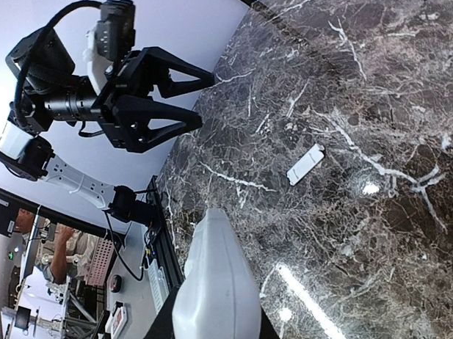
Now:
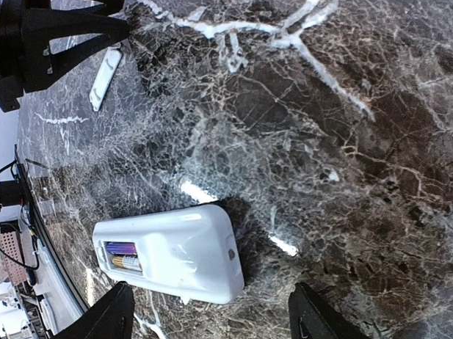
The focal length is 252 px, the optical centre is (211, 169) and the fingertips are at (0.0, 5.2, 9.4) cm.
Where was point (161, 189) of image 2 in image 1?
[328, 250]
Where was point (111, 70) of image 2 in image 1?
[313, 163]
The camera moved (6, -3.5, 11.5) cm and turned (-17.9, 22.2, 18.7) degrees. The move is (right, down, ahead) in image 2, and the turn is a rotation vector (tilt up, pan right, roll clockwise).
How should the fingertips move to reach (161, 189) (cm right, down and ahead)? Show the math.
Match in image 1: (328, 250)
Lens distortion: too large to triangulate
Depth ≈ 15.0 cm
Right of the camera = (x - centre x) · depth / focal length = (161 - 211) · 15.0 / 252 = -3.0 cm
Down from the camera = (y - centre y) · depth / focal length = (189 - 169) · 15.0 / 252 = 1.2 cm
From the fingertips = (right, down, depth) - fingertips = (-3.0, 1.2, 15.0) - (0.0, 5.2, 9.4) = (-3.0, -4.0, 5.6) cm
Between the fingers? no
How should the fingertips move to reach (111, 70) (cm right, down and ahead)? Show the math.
Match in image 1: (313, 163)
Lens distortion: too large to triangulate
Depth ≈ 17.6 cm
Right of the camera ≈ -7.8 cm
Down from the camera ≈ -7.8 cm
From the fingertips = (right, down, depth) - fingertips = (-7.8, -7.8, 17.6) - (0.0, 5.2, 9.4) = (-7.8, -13.0, 8.2) cm
Between the fingers? no
